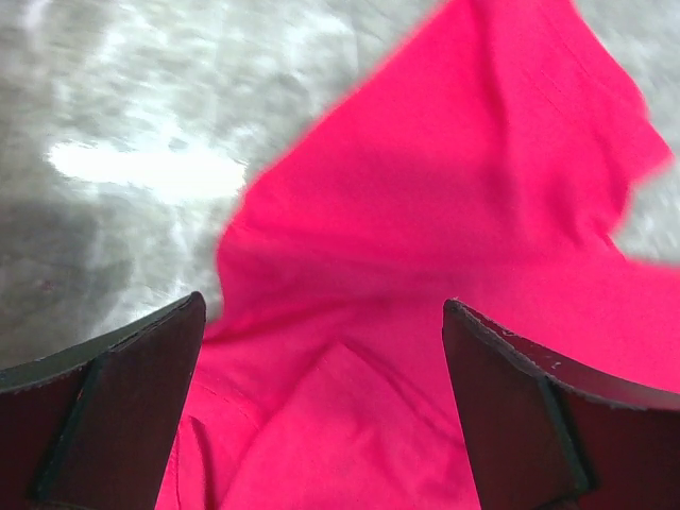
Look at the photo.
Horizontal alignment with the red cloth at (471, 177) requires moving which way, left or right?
right

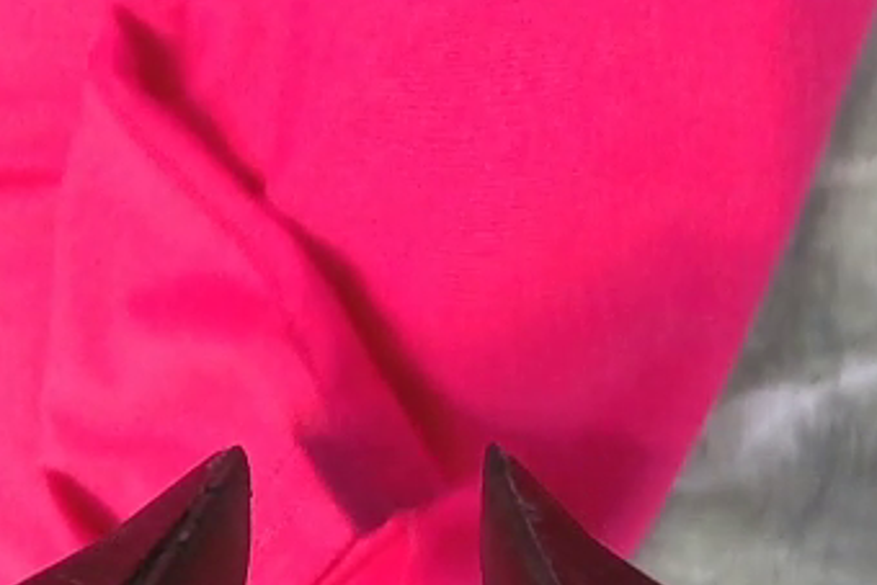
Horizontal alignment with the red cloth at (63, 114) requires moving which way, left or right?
left

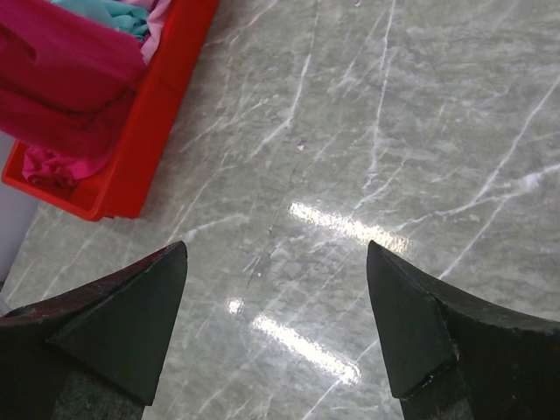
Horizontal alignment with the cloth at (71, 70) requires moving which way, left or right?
left

